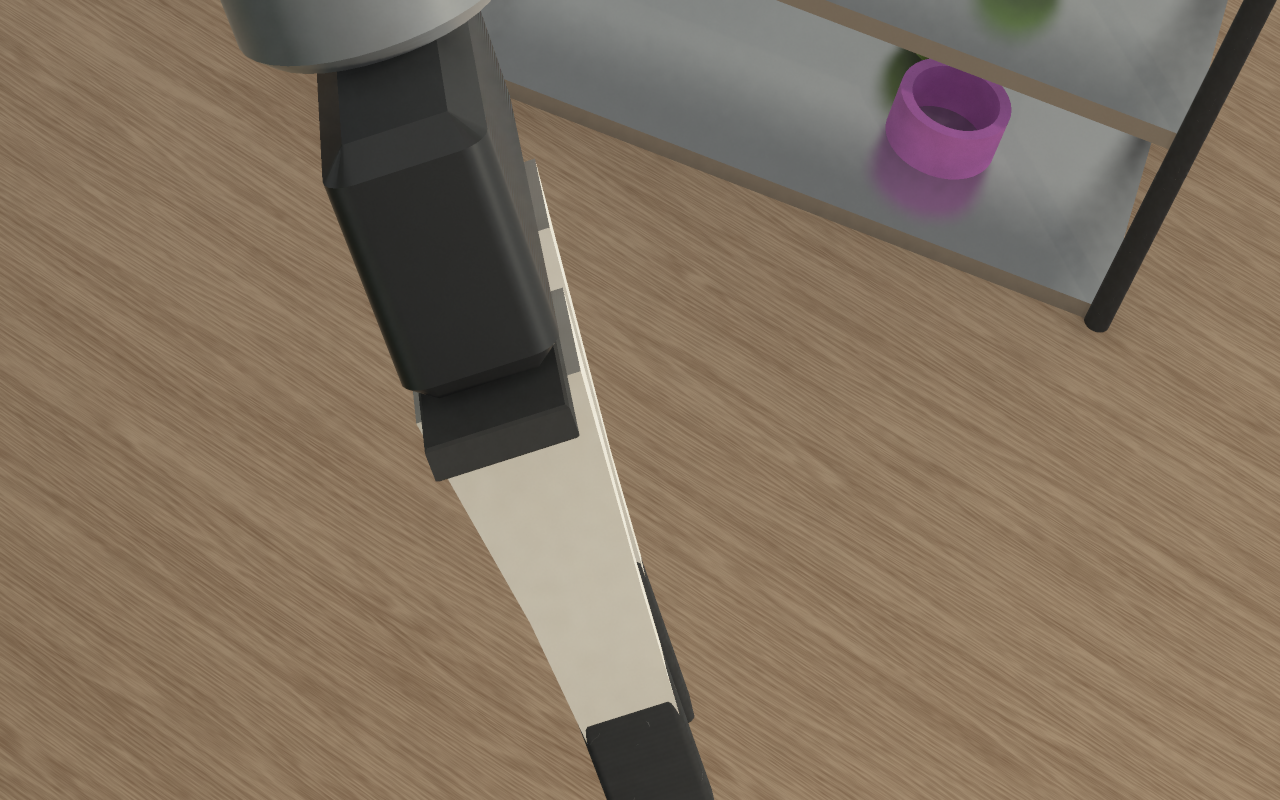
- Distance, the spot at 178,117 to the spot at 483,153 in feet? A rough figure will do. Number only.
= 6
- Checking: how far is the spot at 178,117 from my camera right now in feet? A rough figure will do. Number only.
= 7
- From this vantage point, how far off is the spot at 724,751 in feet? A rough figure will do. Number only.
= 6
